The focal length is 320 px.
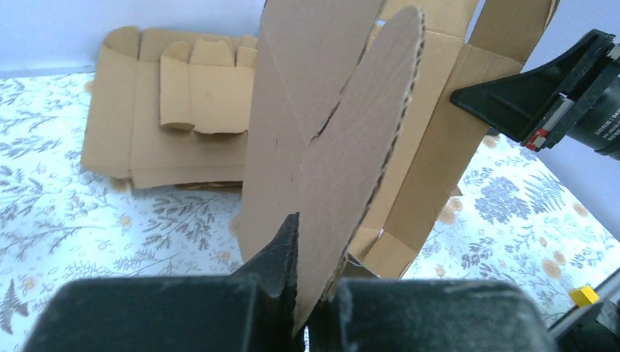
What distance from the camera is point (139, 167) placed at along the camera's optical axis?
0.464 m

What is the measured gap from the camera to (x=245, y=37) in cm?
65.6

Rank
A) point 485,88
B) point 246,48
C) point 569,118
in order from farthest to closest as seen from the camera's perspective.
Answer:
point 246,48 > point 485,88 > point 569,118

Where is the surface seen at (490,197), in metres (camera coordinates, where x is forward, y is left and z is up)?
(0.647, -0.366, -0.043)

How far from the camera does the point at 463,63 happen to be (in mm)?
313

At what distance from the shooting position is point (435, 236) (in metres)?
0.555

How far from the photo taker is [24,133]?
1.540 ft

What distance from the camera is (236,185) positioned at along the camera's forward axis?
1.659ft

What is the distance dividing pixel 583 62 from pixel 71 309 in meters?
0.348

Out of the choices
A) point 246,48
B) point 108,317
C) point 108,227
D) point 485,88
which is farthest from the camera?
point 246,48

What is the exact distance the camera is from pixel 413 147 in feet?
1.181

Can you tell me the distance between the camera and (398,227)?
0.407m

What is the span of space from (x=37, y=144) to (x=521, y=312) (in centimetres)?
60.2

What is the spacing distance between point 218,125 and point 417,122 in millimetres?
337

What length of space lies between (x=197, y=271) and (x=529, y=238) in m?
0.600

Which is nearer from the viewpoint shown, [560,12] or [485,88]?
[485,88]

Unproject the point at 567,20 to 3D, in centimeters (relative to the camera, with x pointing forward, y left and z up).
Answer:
(68.3, -55.0, 33.2)

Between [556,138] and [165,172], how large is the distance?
466 mm

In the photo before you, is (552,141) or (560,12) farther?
(560,12)

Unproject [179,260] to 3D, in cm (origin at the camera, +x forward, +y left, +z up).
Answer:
(42.3, 17.2, -11.1)

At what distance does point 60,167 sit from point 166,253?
0.660 ft

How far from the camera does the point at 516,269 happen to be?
1.834ft

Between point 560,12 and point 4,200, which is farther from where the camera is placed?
point 560,12
